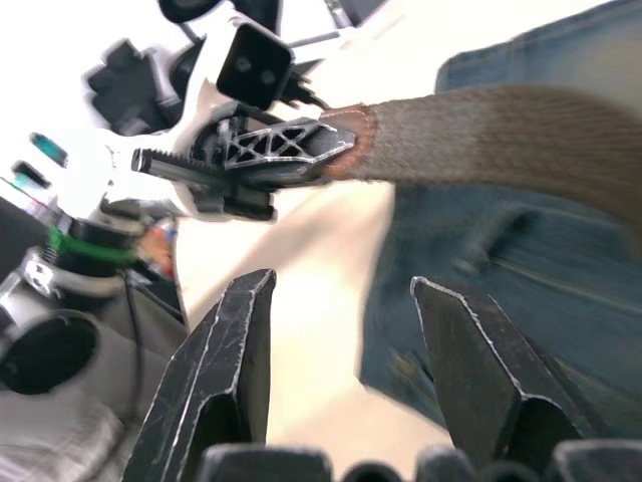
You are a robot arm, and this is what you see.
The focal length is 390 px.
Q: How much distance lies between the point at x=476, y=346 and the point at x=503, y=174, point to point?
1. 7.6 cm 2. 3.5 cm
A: 1.
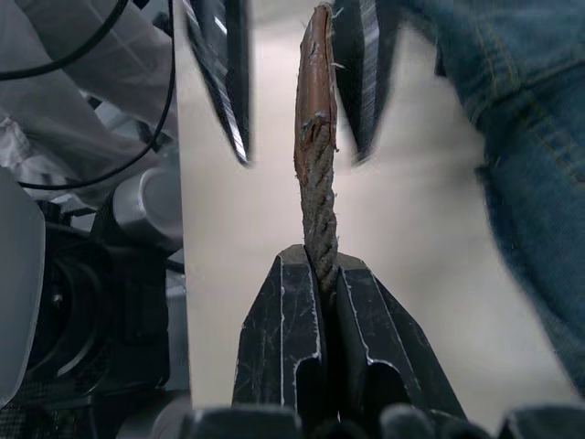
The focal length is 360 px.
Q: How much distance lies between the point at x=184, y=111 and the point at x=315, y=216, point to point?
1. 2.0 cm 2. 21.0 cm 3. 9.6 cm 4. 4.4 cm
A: 2.
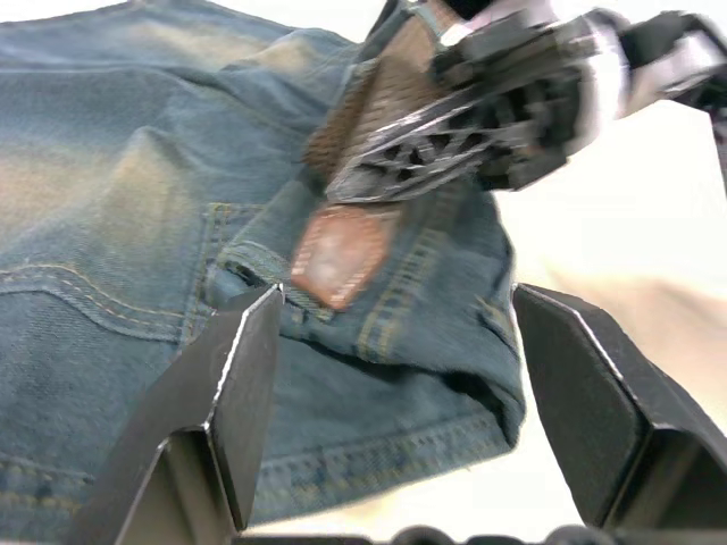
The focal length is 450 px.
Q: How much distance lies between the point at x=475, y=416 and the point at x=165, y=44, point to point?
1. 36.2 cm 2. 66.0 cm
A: 1.
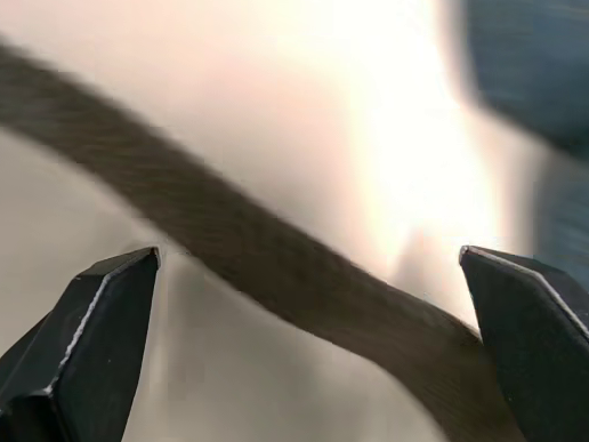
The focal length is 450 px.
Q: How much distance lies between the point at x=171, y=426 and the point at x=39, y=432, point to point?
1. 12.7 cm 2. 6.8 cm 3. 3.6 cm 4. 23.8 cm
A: 3.
